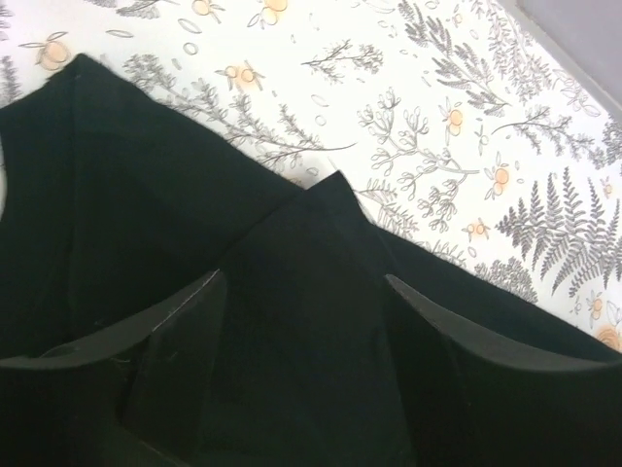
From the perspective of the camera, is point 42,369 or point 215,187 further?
point 215,187

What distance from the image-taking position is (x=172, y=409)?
3.82 inches

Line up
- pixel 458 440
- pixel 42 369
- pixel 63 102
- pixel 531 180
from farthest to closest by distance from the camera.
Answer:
pixel 531 180 > pixel 63 102 > pixel 458 440 > pixel 42 369

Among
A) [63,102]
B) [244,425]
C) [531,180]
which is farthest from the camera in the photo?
[531,180]

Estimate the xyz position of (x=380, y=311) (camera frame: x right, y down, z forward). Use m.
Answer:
(0.046, 0.045, 0.228)

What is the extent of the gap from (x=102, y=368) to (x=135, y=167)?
13.3 cm

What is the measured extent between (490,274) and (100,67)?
0.896ft

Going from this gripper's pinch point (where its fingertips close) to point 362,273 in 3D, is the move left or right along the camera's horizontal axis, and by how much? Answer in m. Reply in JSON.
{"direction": "right", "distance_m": 0.036}

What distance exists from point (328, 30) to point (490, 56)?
128 mm

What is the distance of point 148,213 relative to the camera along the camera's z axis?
0.180 m

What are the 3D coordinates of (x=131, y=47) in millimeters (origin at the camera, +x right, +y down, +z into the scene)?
(-85, -93, 186)

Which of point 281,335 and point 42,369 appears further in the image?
point 281,335

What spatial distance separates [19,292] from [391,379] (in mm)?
198

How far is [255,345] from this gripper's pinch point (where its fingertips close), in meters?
0.065

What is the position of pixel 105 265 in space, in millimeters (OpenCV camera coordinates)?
(-91, 13, 173)

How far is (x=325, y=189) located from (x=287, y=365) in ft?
0.322

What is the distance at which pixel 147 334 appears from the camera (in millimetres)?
87

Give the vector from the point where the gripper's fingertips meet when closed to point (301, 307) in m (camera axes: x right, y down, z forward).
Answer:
(0.001, 0.020, 0.057)

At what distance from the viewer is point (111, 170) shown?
0.174m

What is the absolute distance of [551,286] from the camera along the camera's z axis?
299 mm

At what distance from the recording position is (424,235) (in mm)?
253

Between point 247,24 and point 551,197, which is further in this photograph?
point 551,197

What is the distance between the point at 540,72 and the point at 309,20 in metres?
0.191

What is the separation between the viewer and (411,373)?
0.110 m

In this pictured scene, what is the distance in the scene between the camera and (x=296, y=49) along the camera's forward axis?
0.711 feet

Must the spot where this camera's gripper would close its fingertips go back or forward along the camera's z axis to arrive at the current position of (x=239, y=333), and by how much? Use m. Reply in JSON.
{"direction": "forward", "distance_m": 0.043}

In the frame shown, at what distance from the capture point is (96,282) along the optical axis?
17.2cm
